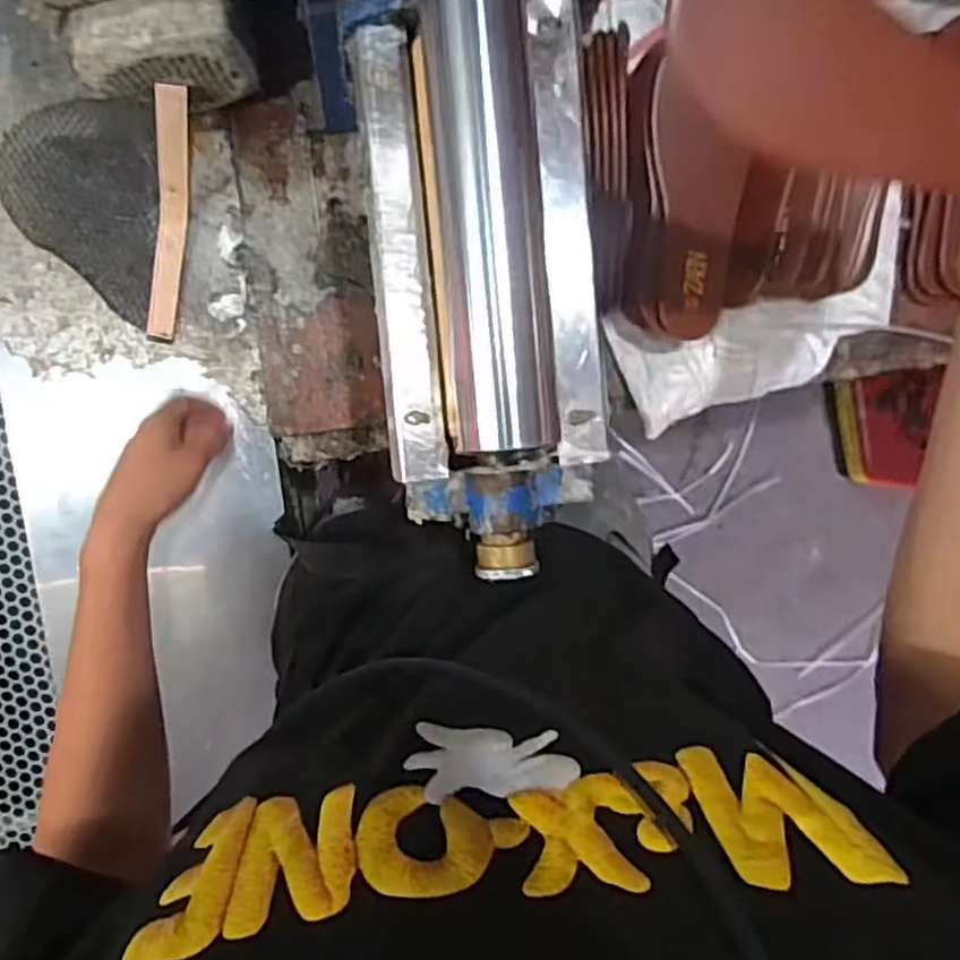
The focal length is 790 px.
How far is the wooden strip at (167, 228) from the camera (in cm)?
69.1
